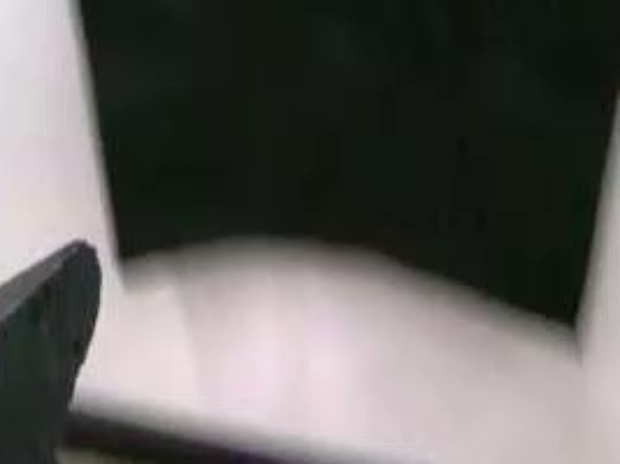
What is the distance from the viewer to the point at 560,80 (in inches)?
14.88

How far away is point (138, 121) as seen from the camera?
0.458m

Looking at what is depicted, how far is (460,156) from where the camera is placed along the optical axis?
1.380ft

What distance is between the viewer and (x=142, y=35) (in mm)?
434

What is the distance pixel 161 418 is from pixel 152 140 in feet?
0.788

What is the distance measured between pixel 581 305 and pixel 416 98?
131mm

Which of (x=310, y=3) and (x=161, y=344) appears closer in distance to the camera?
(x=310, y=3)

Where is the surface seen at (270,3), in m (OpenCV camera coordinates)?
(-0.021, -0.093, 0.415)

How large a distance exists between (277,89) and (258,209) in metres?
0.069

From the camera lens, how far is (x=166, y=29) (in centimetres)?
43.1

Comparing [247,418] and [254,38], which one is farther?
[247,418]

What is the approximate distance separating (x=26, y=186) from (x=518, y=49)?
36.1 centimetres

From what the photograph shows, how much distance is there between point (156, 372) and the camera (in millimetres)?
613

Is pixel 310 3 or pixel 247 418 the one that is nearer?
pixel 310 3

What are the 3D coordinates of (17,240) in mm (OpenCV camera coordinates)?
(-223, 5, 582)

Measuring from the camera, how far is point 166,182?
475mm

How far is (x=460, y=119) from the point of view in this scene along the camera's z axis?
0.411 m

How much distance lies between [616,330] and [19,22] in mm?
415

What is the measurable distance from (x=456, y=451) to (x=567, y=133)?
24.7 cm

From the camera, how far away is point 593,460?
540 mm

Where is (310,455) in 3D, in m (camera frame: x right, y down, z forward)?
(0.000, 0.137, 0.613)
